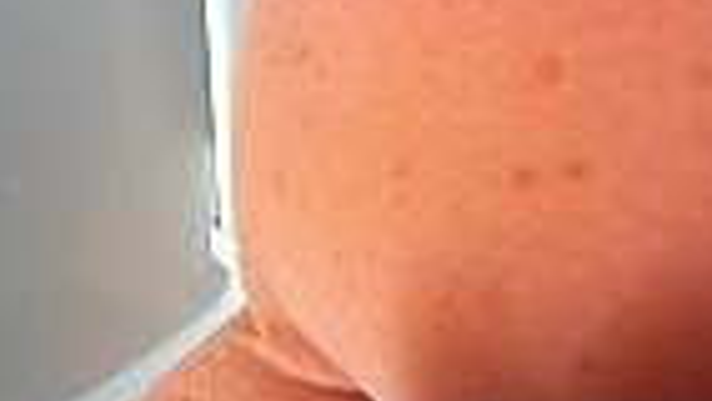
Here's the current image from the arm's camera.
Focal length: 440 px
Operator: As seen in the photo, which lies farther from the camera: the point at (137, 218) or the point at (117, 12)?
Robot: point at (137, 218)
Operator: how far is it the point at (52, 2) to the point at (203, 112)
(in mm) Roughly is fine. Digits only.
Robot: 65
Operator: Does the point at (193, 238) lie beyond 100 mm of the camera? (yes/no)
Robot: Yes.
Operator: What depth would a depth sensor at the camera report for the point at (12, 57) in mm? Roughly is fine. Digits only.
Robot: 160
